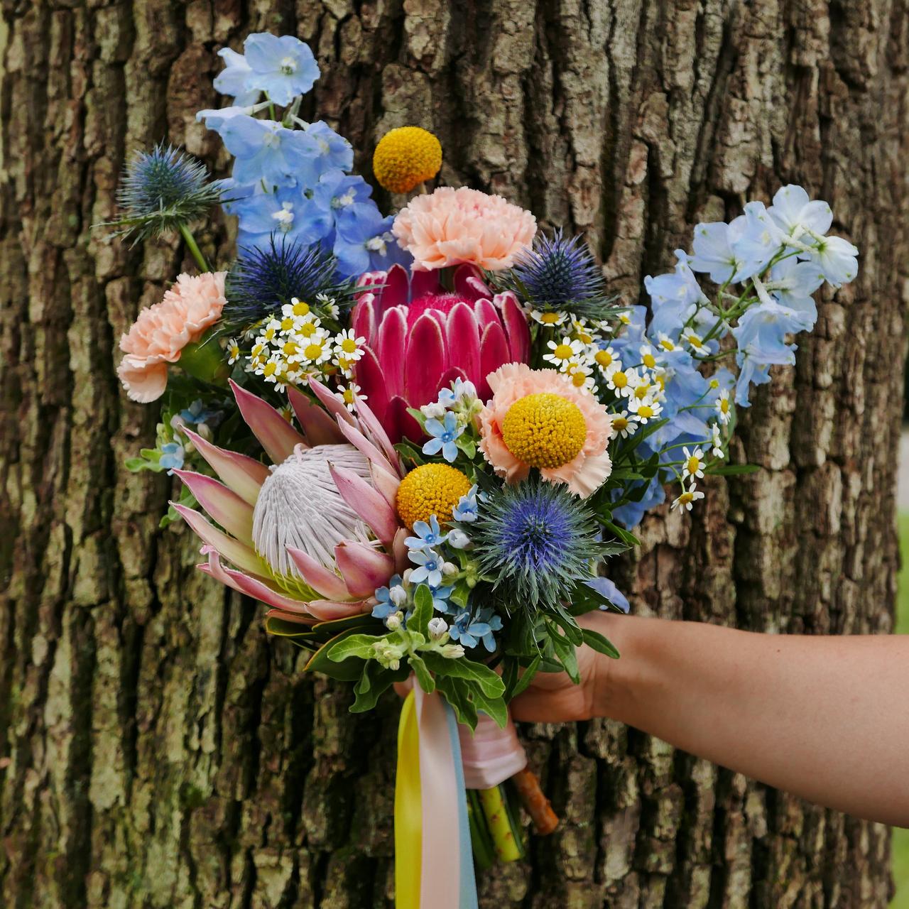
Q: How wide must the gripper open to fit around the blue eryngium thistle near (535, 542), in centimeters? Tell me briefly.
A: Somewhere near 5.4 centimetres.
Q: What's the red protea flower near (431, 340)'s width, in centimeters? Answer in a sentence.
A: I'd put it at 7.8 centimetres.
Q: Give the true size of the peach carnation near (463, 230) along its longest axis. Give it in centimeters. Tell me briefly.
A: Around 6.5 centimetres long.
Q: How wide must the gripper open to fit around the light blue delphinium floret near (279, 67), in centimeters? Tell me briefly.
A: Around 3.9 centimetres, I'd say.
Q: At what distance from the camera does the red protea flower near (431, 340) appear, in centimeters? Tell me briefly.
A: Around 54.7 centimetres.
